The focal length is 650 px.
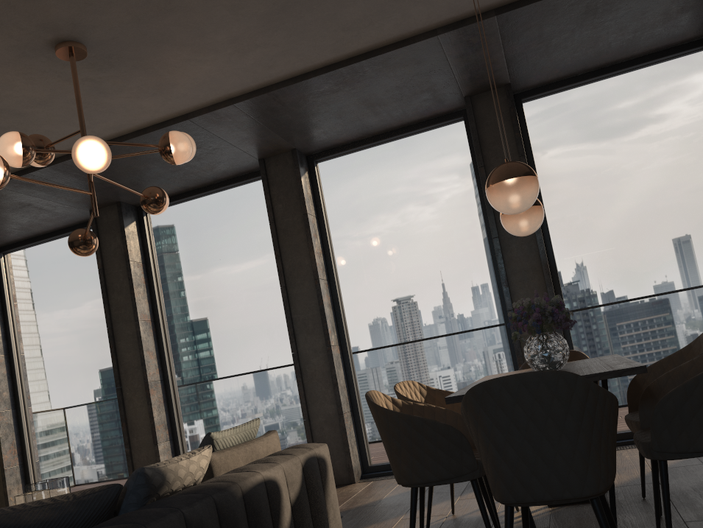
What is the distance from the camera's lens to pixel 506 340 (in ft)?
18.0

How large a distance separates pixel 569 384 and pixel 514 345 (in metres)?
3.16

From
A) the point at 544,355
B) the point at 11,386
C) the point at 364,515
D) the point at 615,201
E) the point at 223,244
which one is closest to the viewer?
the point at 544,355

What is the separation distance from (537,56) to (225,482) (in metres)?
3.92

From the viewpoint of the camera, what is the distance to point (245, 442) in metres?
3.31

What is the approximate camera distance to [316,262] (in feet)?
19.0

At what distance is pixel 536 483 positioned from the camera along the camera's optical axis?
2.12 metres

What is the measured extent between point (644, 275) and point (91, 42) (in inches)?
169

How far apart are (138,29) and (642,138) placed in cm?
386

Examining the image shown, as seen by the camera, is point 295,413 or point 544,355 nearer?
point 544,355

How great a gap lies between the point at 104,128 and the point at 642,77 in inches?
166

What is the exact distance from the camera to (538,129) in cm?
559

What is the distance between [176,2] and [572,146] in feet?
11.0

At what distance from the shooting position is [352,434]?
5656mm

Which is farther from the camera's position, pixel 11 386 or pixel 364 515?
pixel 11 386

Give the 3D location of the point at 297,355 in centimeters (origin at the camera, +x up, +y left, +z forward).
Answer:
(-81, 49, 574)

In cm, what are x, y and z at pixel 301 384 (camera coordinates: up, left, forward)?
(-107, 44, 570)

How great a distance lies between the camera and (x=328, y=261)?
6008 millimetres

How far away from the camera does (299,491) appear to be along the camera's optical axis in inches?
120

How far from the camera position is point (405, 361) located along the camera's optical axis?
5732mm

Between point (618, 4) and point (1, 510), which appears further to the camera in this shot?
point (618, 4)

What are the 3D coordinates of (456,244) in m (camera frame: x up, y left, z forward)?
(0.16, -0.92, 5.70)

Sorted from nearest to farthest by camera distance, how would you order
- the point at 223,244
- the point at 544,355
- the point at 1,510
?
the point at 1,510
the point at 544,355
the point at 223,244
